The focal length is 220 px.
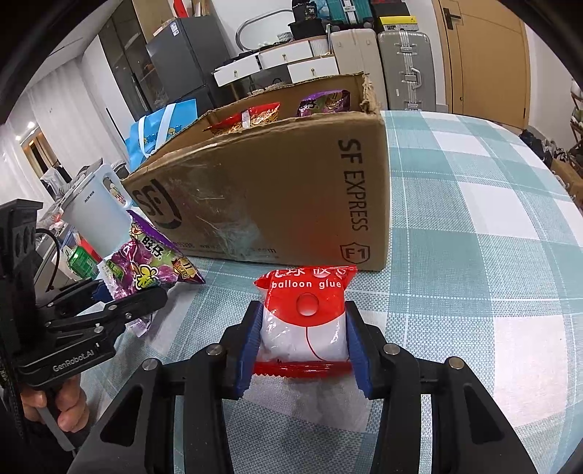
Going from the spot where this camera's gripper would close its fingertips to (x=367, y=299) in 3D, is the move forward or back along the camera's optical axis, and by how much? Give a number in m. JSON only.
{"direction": "forward", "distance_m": 0.034}

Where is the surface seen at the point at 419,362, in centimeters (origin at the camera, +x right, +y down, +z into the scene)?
(4.6, 4.3, 7.1)

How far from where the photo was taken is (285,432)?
0.365 ft

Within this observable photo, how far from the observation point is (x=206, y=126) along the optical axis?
26.7cm

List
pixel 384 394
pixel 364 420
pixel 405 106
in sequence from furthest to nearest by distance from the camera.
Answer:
pixel 405 106 > pixel 364 420 > pixel 384 394

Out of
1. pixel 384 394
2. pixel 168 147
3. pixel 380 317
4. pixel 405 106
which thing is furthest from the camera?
pixel 405 106

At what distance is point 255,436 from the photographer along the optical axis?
0.368ft

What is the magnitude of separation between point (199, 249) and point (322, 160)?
0.554ft

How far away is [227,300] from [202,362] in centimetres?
13.4

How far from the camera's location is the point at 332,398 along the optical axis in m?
0.121

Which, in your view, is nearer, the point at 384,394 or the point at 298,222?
the point at 384,394

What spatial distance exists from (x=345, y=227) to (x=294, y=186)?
42 millimetres

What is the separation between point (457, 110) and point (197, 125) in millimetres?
2651

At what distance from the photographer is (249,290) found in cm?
19.7

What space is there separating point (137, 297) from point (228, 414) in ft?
0.389

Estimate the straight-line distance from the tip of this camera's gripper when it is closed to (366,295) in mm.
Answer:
60

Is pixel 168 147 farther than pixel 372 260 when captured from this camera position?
Yes

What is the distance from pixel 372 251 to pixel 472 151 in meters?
0.300

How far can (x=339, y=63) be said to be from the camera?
1.310 meters

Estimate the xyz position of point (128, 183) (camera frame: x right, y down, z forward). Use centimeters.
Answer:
(-16.6, -6.5, 15.8)

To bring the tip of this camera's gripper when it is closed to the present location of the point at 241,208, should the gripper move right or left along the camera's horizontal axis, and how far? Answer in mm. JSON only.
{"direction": "left", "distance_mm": 43}

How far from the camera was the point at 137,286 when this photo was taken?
15.3 centimetres

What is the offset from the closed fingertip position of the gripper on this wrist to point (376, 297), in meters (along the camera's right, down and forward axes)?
(0.056, -0.002, 0.033)

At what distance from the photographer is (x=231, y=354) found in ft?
0.246

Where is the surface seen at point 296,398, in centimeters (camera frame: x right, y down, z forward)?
(-0.4, 9.8, 12.7)

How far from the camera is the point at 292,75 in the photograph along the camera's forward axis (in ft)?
5.020
